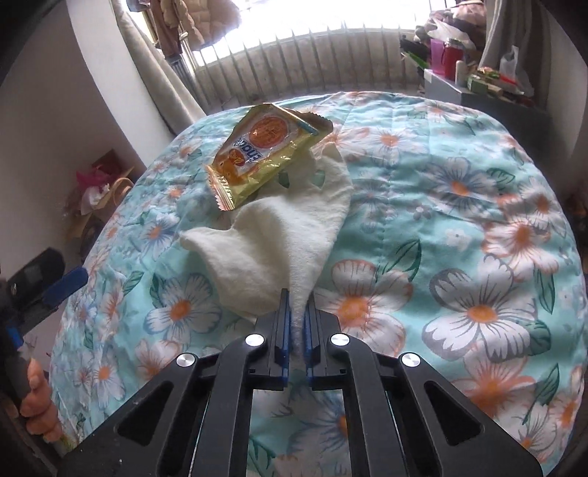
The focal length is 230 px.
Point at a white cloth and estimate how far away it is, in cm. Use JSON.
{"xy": [280, 237], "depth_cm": 13.0}
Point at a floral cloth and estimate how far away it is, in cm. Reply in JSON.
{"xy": [454, 262], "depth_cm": 11.0}
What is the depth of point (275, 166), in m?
0.173
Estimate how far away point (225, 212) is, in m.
0.184
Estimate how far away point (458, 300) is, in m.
0.097
